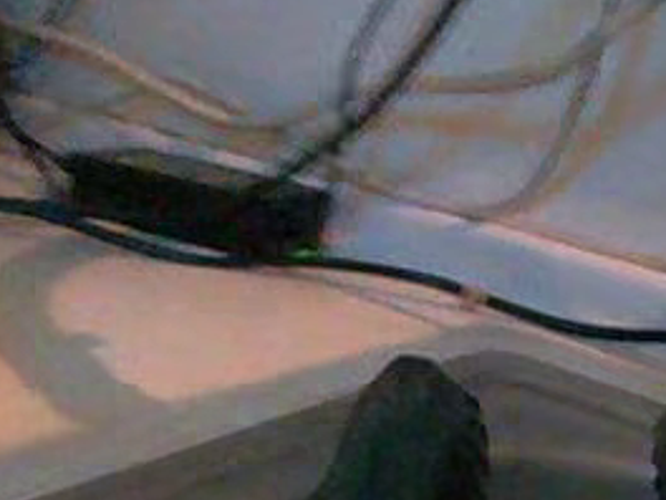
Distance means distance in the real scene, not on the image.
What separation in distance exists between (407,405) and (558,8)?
1.218 ft

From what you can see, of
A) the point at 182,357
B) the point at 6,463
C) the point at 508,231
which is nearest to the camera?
the point at 6,463

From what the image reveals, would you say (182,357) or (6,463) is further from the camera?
(182,357)

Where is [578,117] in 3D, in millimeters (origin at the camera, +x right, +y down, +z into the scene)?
(108, -58, 440)

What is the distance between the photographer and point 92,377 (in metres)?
0.358

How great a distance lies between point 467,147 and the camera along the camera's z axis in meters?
0.482

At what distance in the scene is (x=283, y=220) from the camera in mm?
512

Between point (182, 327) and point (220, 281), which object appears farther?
point (220, 281)

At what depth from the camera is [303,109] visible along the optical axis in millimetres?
533

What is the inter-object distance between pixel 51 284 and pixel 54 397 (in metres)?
0.118

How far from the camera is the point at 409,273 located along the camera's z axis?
472mm

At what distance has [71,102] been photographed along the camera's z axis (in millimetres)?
652

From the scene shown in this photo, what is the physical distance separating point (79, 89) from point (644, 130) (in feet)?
1.181

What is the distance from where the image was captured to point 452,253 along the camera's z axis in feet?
1.587

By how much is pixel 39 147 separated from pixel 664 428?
0.572 m

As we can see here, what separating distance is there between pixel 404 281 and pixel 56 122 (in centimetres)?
28.3

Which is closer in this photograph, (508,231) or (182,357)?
(182,357)

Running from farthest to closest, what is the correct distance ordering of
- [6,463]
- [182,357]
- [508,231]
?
[508,231], [182,357], [6,463]

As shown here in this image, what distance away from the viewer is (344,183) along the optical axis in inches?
20.62

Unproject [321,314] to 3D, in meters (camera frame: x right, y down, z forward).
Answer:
(-0.004, 0.029, 0.444)

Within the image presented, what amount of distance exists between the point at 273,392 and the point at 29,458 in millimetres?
90

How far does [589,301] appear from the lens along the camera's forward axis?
0.442m

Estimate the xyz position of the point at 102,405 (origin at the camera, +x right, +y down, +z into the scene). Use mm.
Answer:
(-72, 51, 339)
